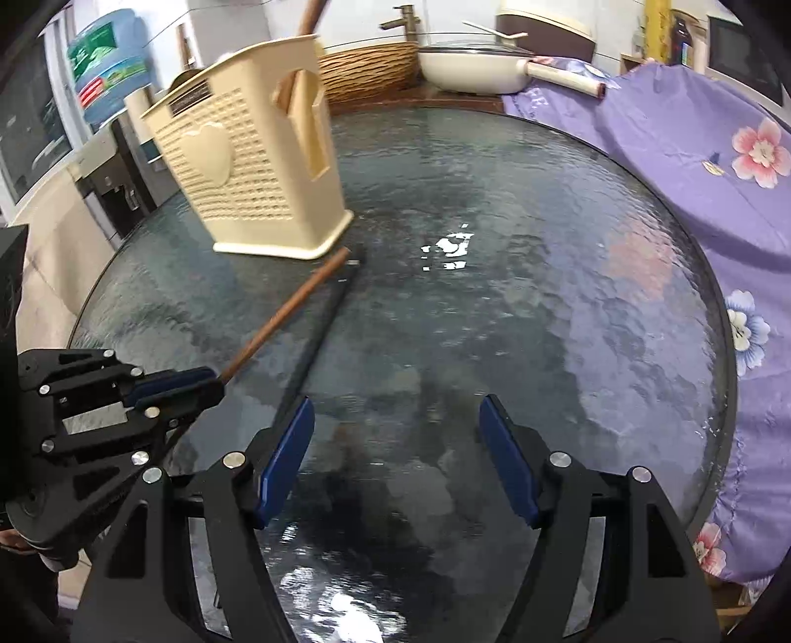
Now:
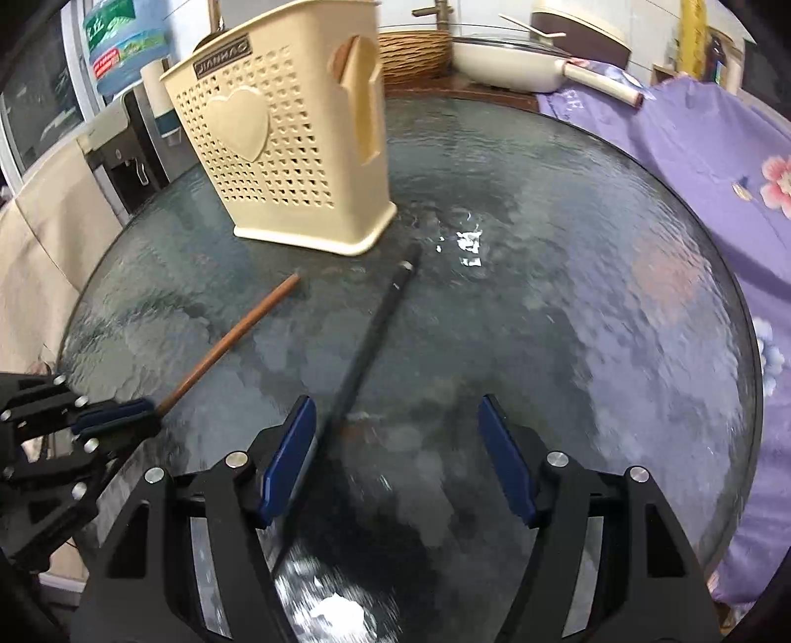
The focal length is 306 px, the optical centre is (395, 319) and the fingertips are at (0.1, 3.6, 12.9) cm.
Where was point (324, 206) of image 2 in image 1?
[284, 218]
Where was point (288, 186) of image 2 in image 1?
[253, 203]
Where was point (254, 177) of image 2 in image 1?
[225, 198]
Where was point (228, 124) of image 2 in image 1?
[200, 154]
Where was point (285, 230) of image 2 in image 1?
[255, 243]
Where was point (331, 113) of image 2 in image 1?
[279, 140]
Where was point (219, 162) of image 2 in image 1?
[196, 187]
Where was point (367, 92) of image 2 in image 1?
[312, 117]
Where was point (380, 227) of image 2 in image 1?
[337, 233]
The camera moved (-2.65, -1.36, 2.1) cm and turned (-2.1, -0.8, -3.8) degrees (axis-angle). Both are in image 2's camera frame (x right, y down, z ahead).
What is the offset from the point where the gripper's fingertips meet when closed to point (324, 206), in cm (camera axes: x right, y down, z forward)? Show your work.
Same point in image 1: (284, 218)
Lens distortion: too large to triangulate
Estimated depth ≈ 16.9 cm
Right of the camera ≈ -4.2 cm
Down from the camera ≈ -6.7 cm
From the fingertips = (right, down, depth) − fingertips = (-4.2, -6.7, 16.9) − (0.1, 3.6, 12.9) = (-4.3, -10.3, 4.0) cm
If I closed now, would that point be between the fingertips? no
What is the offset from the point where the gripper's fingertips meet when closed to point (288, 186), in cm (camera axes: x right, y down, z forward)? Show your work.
Same point in image 1: (253, 203)
Lens distortion: too large to triangulate
Estimated depth ≈ 16.4 cm
Right of the camera ≈ -6.4 cm
Down from the camera ≈ -8.1 cm
From the fingertips = (right, down, depth) − fingertips = (-6.4, -8.1, 16.4) − (0.1, 3.6, 12.9) = (-6.5, -11.7, 3.5) cm
If I closed now, would that point be between the fingertips? no
